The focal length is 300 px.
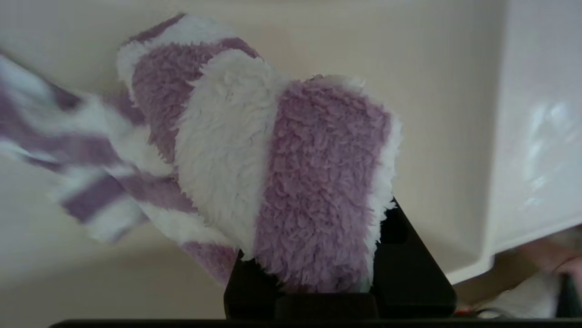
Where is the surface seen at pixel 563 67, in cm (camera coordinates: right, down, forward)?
(40.7, -15.1, 43.7)

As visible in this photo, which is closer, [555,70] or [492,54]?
[492,54]

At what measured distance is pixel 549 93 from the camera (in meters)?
0.43

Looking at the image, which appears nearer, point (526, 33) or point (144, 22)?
point (144, 22)

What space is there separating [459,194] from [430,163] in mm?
47

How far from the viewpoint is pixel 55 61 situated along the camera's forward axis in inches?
10.04

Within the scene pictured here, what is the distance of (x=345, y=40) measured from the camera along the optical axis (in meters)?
0.33

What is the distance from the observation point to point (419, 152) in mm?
351

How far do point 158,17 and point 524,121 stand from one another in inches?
19.31

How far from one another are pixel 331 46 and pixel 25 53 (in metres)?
0.28

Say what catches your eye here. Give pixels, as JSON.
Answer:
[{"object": "fluffy purple-and-white striped towel", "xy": [291, 173]}]

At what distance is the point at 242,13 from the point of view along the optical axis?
0.992 ft

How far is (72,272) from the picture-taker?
25.8 cm

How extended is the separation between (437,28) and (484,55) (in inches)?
2.34

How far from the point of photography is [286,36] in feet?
1.03

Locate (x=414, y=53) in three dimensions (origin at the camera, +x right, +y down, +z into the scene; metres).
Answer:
(0.142, -0.132, 0.337)

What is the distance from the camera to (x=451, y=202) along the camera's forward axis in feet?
1.12

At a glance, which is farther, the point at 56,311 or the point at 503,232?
the point at 503,232
